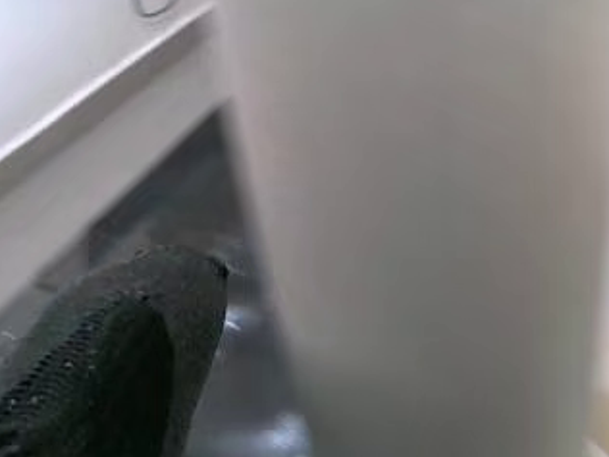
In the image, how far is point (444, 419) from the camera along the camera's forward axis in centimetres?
8.8

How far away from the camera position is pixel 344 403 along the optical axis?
0.095 metres

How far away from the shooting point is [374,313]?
8.5 centimetres

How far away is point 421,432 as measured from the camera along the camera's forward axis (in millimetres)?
90

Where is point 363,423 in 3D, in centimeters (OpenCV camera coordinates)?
(0.7, 2.3, 9.4)

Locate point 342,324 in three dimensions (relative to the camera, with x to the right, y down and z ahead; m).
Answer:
(0.004, 0.011, 0.088)

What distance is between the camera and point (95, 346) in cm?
7.5

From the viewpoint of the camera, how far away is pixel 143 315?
3.22 inches

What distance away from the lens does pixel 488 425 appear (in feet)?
0.290

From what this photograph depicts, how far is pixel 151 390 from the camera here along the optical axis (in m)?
0.081

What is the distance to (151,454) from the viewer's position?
0.264 ft
